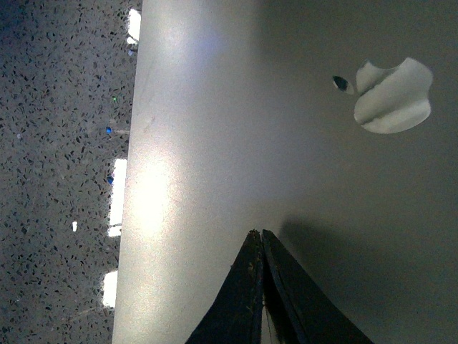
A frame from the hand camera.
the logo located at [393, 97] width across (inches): 1.0
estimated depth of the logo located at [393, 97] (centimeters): 10.7
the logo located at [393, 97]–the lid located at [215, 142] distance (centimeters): 7.0
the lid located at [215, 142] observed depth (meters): 0.115
